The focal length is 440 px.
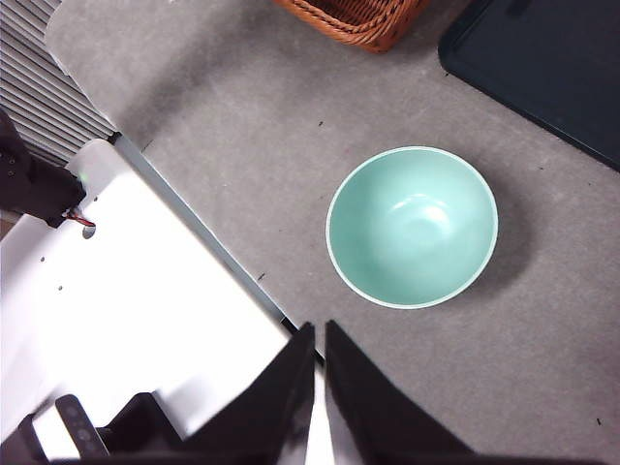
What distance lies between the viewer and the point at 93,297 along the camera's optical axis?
1.519ft

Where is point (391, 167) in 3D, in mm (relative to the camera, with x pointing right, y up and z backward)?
(58, 50, -343)

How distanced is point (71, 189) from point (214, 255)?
20.1cm

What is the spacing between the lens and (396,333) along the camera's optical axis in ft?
1.127

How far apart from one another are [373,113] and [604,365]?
10.56 inches

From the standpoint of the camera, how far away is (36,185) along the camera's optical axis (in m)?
0.452

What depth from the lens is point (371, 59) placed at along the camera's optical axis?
0.423m

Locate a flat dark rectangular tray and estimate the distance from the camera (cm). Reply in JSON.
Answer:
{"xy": [543, 58], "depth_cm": 36.0}

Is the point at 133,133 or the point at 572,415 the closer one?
the point at 572,415

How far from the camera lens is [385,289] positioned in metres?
0.327

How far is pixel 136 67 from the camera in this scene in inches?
21.39

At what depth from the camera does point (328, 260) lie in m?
0.381

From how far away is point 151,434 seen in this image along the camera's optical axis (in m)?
0.381

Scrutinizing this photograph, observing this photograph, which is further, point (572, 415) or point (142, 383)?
point (142, 383)

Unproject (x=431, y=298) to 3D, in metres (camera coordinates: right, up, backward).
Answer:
(0.079, -0.047, -0.302)

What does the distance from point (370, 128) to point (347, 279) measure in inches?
6.18

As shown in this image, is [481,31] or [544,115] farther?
[481,31]

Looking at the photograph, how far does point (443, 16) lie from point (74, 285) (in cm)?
46.6
